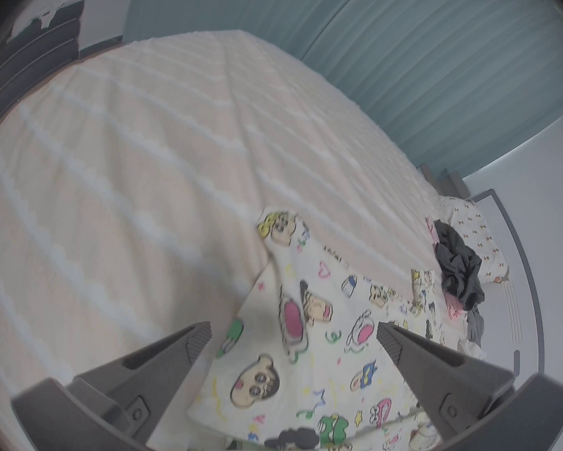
Question: Which is closer to where the photo was taken from, point [202, 370] or point [389, 374]? Format: JSON
Answer: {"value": "point [202, 370]"}

Question: Estimate depth: point [188, 303]. Answer in centimetres. Format: JSON
Answer: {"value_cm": 13.5}

Question: What's the distance to point [150, 316] from the camera position? Answer in centimetres. Format: JSON
Answer: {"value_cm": 11.5}

Question: What's the range from the camera to point [378, 269]? Answer in centimetres. Format: JSON
Answer: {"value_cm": 28.2}

Question: How far does the camera sit from point [227, 163]? Answer in centimetres. Format: JSON
Answer: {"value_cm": 22.1}

Question: From where this photo was taken, how far away is point [222, 128]? Answer in centimetres. Format: JSON
Answer: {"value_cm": 24.4}

